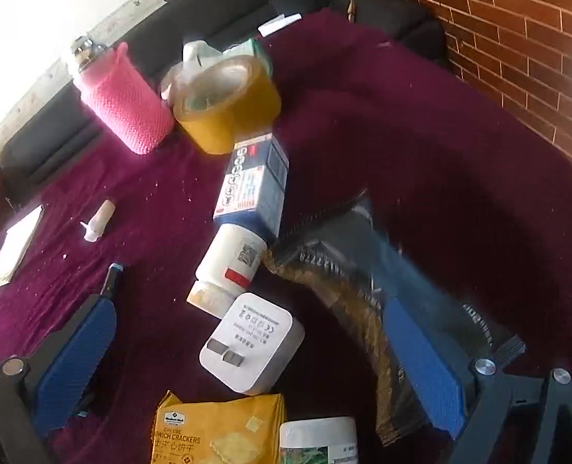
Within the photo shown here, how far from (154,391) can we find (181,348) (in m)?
0.040

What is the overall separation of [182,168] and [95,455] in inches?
12.40

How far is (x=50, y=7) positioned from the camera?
3.038 feet

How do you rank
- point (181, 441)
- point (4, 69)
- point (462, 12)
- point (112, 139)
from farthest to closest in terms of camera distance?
1. point (4, 69)
2. point (462, 12)
3. point (112, 139)
4. point (181, 441)

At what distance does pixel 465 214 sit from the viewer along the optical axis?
0.578ft

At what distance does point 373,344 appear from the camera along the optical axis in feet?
0.511

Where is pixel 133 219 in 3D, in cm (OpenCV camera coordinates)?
(-17.3, -1.3, 33.8)

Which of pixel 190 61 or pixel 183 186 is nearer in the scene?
pixel 183 186

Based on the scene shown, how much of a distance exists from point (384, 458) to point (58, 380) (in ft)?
0.477

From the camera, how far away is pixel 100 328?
0.087m

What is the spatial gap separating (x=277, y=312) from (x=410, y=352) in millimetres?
98

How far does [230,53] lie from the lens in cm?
38.2

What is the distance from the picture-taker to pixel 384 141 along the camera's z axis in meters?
0.238

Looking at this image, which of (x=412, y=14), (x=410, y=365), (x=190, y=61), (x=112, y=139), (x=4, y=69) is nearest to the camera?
(x=410, y=365)

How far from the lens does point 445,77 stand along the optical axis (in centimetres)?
24.6

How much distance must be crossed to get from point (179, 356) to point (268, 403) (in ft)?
0.292

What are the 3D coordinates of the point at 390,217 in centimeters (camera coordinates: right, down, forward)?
(6.8, -0.9, 20.2)

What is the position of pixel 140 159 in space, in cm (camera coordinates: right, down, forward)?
(-20.7, -10.2, 41.8)

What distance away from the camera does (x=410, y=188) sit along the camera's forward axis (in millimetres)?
205

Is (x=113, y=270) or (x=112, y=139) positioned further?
(x=112, y=139)

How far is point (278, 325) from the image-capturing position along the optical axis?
0.570 ft

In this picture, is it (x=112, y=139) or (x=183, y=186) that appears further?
(x=112, y=139)

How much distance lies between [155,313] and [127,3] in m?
1.529
